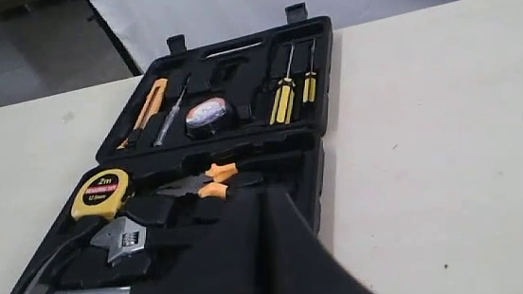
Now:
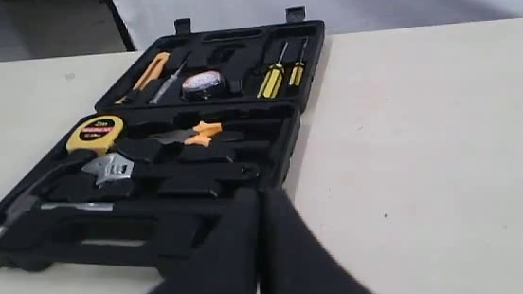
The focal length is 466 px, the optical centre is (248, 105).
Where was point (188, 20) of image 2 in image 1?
[181, 37]
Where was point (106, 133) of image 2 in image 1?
[111, 192]
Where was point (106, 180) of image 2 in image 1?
[119, 255]
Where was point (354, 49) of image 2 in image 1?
[369, 44]
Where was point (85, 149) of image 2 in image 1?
[92, 215]
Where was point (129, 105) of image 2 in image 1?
[132, 151]
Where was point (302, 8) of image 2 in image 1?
[303, 5]
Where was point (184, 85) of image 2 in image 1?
[188, 120]
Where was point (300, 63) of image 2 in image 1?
[312, 72]
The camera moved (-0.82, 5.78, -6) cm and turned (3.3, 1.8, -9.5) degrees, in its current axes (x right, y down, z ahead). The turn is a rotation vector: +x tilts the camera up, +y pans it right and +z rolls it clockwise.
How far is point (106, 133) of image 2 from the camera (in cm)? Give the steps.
Same point in image 1: (111, 192)
Lens distortion: small
With the camera's turn undone = (111, 192) rotated by (-3.3, -1.8, 9.5) degrees = (78, 195)
Disparity in y = 195 - 133 = 62 px
Pixels from centre = 195 - 105 = 90 px
Depth = (focal length × move down - pixels from centre × move ahead) / disparity = (466 × 5.78 - 90 × (-6)) / 62 = (2693.48 - (-540)) / 62 = 3233.48 / 62 = 52.2 cm
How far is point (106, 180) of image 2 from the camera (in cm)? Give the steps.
Same point in image 1: (119, 255)
Lens distortion: small
With the camera's turn undone = (119, 255) rotated by (-3.3, -1.8, 9.5) degrees = (74, 261)
Disparity in y = 261 - 180 = 81 px
Pixels from centre = 261 - 105 = 156 px
Depth = (focal length × move down - pixels from centre × move ahead) / disparity = (466 × 5.78 - 156 × (-6)) / 81 = (2693.48 - (-936)) / 81 = 3629.48 / 81 = 44.8 cm
